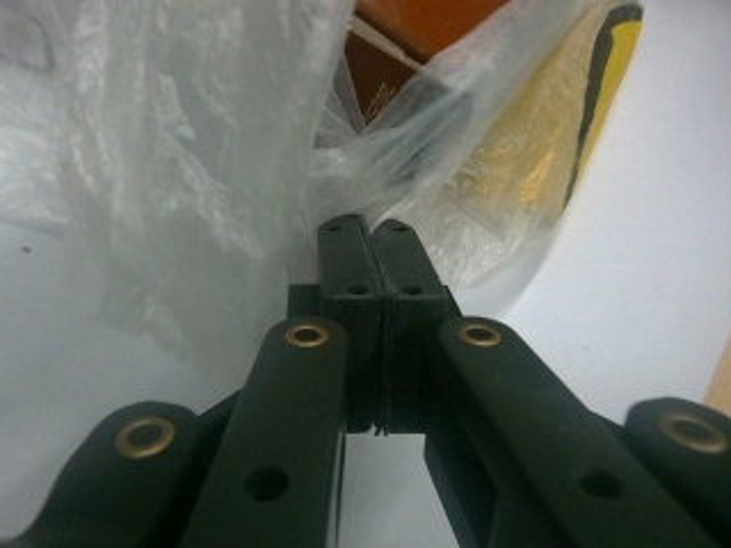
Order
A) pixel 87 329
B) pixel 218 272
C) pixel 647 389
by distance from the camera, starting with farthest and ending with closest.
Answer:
pixel 647 389, pixel 218 272, pixel 87 329

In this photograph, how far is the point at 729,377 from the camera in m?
0.165

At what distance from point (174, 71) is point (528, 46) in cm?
8.7

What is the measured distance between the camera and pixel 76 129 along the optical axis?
4.30 inches

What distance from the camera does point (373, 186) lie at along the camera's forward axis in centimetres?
12.7

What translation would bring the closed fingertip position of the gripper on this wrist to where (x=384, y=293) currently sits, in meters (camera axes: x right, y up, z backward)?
(0.002, -0.001, 0.025)

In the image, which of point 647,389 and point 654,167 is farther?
point 654,167

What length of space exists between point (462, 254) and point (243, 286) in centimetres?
5.9

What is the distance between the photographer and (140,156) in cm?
11.4

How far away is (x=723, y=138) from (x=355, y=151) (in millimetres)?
178

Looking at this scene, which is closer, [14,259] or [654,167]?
[14,259]

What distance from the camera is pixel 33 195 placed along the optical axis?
0.323 feet

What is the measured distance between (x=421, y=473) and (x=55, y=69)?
0.404ft

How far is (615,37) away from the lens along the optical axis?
142 millimetres

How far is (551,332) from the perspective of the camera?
13.9cm

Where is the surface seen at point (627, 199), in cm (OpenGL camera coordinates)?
(8.9, 2.5, -17.6)

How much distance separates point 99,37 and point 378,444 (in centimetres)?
11.2

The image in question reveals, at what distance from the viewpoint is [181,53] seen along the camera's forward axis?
11.6cm

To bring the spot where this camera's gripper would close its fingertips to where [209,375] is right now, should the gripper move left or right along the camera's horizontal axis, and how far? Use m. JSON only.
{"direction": "left", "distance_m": 0.033}

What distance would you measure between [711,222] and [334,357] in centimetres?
17.5

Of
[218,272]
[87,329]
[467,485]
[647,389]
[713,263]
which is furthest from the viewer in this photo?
[713,263]

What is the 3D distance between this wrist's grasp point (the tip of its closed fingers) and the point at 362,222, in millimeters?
17

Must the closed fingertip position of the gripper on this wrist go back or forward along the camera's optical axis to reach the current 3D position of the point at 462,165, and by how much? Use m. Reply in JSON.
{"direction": "forward", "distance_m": 0.032}

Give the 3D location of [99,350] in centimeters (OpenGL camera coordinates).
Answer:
(-5.4, -1.6, -9.7)

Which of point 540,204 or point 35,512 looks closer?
point 35,512

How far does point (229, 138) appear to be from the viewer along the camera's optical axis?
12.1 cm

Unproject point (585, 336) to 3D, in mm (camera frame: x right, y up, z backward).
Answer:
(61, -18, -143)
